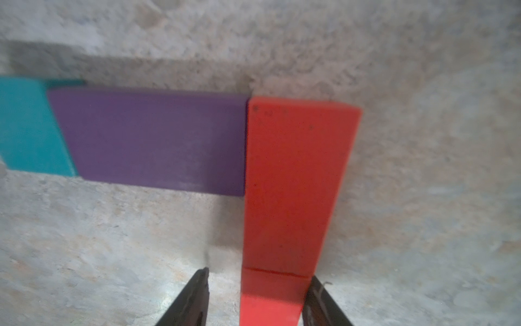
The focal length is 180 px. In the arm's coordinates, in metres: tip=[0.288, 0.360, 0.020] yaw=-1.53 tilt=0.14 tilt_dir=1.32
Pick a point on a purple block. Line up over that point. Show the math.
Purple block: pixel (167, 139)
Going straight down, the gripper lands at: (254, 275)
Error right in the image ≈ -0.025 m
Error up in the image ≈ 0.070 m
Image right, in the arm's axes = (cos(yaw), sin(yaw)) = (cos(-1.53), sin(-1.53)) = (0.041, -0.999)
Image up, in the arm's axes = (-sin(yaw), cos(yaw)) = (0.999, 0.041)
Move = error right × image right + error up × image up = -0.025 × (0.041, -0.999) + 0.070 × (0.999, 0.041) = (0.069, 0.028) m
Goal = tip + move = (0.288, 0.360) + (0.069, 0.028) = (0.357, 0.388) m
Distance to move = √(0.069² + 0.028²) = 0.074 m
Lined up already (within 0.02 m)? 0.074 ≥ 0.02, so no
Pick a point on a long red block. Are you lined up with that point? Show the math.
Long red block: pixel (272, 293)
Going straight down, the gripper lands at: (254, 275)
Error right in the image ≈ 0.010 m
Error up in the image ≈ 0.005 m, after correcting for the viewing angle (in raw pixels, the point is below the landing spot)
Image right, in the arm's axes = (cos(yaw), sin(yaw)) = (cos(-1.53), sin(-1.53)) = (0.041, -0.999)
Image up, in the arm's axes = (-sin(yaw), cos(yaw)) = (0.999, 0.041)
Move = error right × image right + error up × image up = 0.010 × (0.041, -0.999) + 0.005 × (0.999, 0.041) = (0.005, -0.010) m
Goal = tip + move = (0.288, 0.360) + (0.005, -0.010) = (0.293, 0.350) m
Distance to move = √(0.005² + (-0.010)²) = 0.011 m
Lined up (within 0.02 m)? 0.011 < 0.02, so yes
